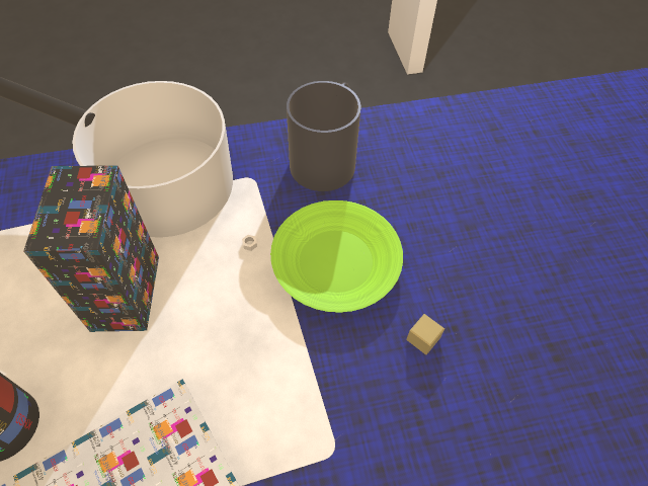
less depth (the pot near column 151, row 148 vs the point at column 148, row 209) = point at column 148, row 209
depth order the cube near column 425, row 334 vs the point at column 39, row 220 - farther = cube near column 425, row 334
depth at the plate near column 336, row 256 (millimetres) = 636
point-to-point distance the pot near column 151, row 148–the point at column 148, row 209 (millimetres) = 156
camera range to the point at column 241, row 94 (millimetres) = 1690
foreground pick, the mug near column 323, row 150 vs the point at column 363, row 22 = mug near column 323, row 150
the point at column 115, row 145 depth (from camera) (millimetres) = 697
the point at column 417, row 145 depth from viewpoint (millimetres) = 743
